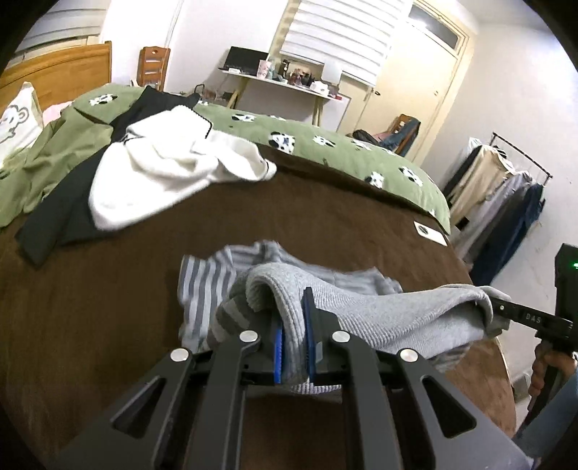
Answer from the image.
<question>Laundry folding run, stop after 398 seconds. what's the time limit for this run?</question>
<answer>398 seconds</answer>
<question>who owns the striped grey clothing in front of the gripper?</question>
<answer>Can't tell who owns it from the photo.</answer>
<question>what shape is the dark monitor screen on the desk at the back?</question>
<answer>rectangular</answer>
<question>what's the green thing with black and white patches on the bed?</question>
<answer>a duvet or blanket</answer>
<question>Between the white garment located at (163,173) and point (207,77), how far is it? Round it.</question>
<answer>A string stretched from point (207,77) to the white garment located at (163,173) would measure 189 cm.</answer>
